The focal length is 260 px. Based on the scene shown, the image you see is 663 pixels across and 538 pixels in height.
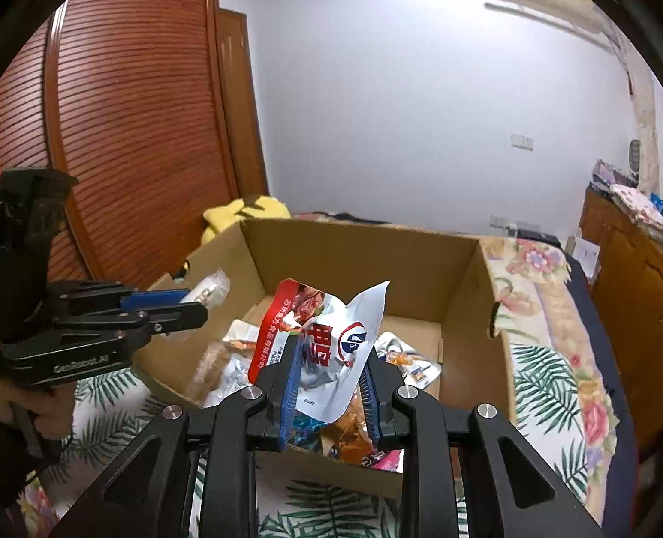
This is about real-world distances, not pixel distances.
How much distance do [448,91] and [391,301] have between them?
166.0cm

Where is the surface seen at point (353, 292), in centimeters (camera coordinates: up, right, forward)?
(-3.0, 2.8, 33.7)

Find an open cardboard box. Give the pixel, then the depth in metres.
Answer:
[364, 256], 0.307 metres

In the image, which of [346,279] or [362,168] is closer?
[346,279]

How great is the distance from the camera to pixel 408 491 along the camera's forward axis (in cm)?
4.2

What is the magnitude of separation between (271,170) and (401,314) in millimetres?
2067

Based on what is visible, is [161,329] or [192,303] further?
[192,303]

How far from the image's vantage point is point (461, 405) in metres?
0.168

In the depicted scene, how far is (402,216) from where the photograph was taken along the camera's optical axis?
1.908 metres

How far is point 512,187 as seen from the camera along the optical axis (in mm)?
1450

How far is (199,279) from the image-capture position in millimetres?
277

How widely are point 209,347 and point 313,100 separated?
1.884 meters

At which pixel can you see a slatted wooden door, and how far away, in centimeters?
[133,132], 57.3 centimeters

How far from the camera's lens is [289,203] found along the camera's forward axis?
2.213 meters

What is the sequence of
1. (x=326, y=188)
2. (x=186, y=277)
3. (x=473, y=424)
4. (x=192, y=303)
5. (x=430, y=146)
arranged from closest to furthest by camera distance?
(x=473, y=424), (x=192, y=303), (x=186, y=277), (x=430, y=146), (x=326, y=188)

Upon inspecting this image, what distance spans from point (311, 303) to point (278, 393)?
0.209 ft

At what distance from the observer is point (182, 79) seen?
66.6 centimetres

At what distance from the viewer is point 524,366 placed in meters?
0.236

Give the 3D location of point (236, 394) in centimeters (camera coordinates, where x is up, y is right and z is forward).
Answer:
(-4.0, -3.0, 7.4)
